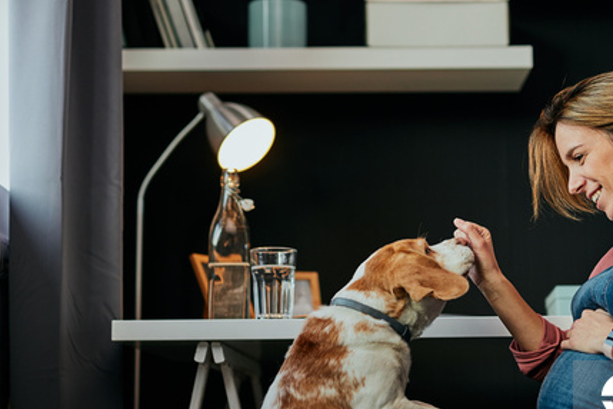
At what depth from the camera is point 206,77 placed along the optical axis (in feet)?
9.31

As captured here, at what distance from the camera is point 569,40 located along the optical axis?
3.02 meters

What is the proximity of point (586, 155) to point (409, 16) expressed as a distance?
1.17 m

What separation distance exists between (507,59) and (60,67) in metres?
1.27

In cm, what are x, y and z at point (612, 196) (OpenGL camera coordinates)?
(55, 1, -169)

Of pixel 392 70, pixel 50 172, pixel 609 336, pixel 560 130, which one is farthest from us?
pixel 392 70

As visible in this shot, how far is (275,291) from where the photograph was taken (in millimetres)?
2282

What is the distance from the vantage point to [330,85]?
114 inches

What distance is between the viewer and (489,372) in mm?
2859

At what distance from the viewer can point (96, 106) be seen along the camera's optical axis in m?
2.38

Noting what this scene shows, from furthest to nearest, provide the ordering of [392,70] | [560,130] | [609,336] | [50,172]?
[392,70]
[50,172]
[560,130]
[609,336]

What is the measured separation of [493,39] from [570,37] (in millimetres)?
422

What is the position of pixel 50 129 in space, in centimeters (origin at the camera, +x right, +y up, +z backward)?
(-55, 16, -210)

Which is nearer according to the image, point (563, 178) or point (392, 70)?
point (563, 178)

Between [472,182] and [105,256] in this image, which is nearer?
[105,256]

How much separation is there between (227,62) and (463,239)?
115 cm

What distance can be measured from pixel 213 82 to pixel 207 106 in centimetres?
33

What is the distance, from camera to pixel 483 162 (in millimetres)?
2987

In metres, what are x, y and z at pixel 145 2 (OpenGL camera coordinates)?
(-0.47, 0.59, -2.82)

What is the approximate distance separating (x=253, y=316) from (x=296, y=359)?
30.7 inches

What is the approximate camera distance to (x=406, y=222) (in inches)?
117

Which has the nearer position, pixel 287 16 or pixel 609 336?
pixel 609 336

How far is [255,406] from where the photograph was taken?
281 centimetres
